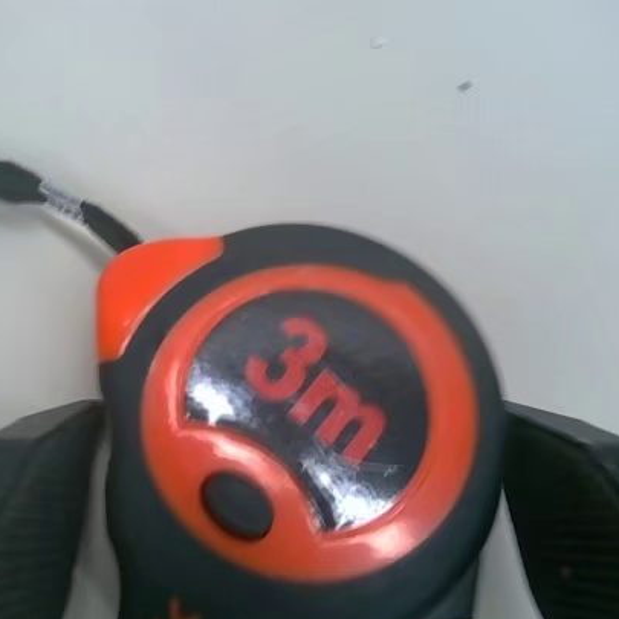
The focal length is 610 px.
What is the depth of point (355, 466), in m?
0.081
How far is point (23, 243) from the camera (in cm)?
10.7
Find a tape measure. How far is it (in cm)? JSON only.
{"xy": [306, 408], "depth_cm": 8.3}
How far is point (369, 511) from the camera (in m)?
0.079
